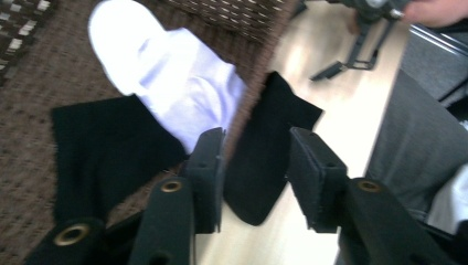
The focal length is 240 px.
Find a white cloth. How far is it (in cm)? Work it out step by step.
Location: (161, 65)
Edge pixels: (136, 95), (192, 34)
Size in the image = √((192 - 136)² + (95 - 34)²) = 83 px
Physical size ≈ 9.5 cm
Depth = focal length × physical size / size in the image = 240 × 9.5 / 83 = 27.5 cm
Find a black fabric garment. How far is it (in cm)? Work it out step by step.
Location: (257, 167)
Edge pixels: (235, 212), (294, 95)
Size in the image = √((294 - 235)² + (212 - 95)²) = 131 px
Physical size ≈ 15.7 cm
Depth = focal length × physical size / size in the image = 240 × 15.7 / 131 = 28.8 cm
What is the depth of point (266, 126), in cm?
29.0
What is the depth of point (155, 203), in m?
0.06
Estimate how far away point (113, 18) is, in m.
0.27
